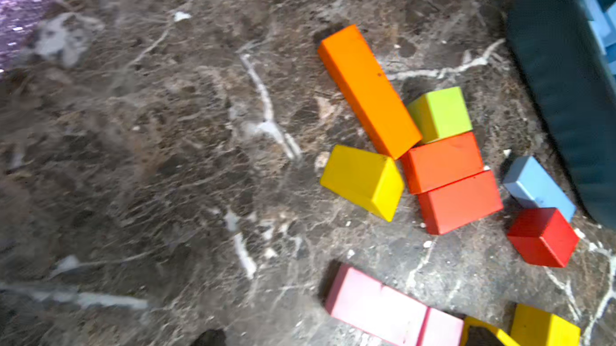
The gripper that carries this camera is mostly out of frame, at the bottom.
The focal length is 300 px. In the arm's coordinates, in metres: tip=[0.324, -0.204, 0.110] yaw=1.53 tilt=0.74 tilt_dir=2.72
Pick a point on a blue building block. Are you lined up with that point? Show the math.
Blue building block: at (528, 181)
Spot straight below the gripper: (291, 291)
Error right in the picture ≈ 0.181 m
Error up in the picture ≈ 0.070 m
Picture right, in the arm's axes = (cos(yaw), sin(yaw)) = (cos(1.53), sin(1.53)) = (0.041, 0.999)
Picture up, in the arm's axes = (-sin(yaw), cos(yaw)) = (-0.999, 0.041)
Move = error right * picture right + error up * picture up = 0.181 * (0.041, 0.999) + 0.070 * (-0.999, 0.041) = (-0.063, 0.184) m
New position = tip + move = (0.324, -0.204) + (-0.063, 0.184) = (0.261, -0.020) m
Distance to move = sqrt((-0.063)^2 + 0.184^2) = 0.194 m
Lined up (within 0.02 m)? 0.194 >= 0.02, so no
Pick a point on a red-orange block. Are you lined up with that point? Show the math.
Red-orange block: at (543, 236)
Spot straight below the gripper: (291, 291)
Error right in the picture ≈ 0.173 m
Error up in the picture ≈ 0.030 m
Picture right, in the arm's axes = (cos(yaw), sin(yaw)) = (cos(1.53), sin(1.53)) = (0.041, 0.999)
Picture up, in the arm's axes = (-sin(yaw), cos(yaw)) = (-0.999, 0.041)
Move = error right * picture right + error up * picture up = 0.173 * (0.041, 0.999) + 0.030 * (-0.999, 0.041) = (-0.023, 0.174) m
New position = tip + move = (0.324, -0.204) + (-0.023, 0.174) = (0.301, -0.030) m
Distance to move = sqrt((-0.023)^2 + 0.174^2) = 0.176 m
Lined up (within 0.02 m)? 0.176 >= 0.02, so no
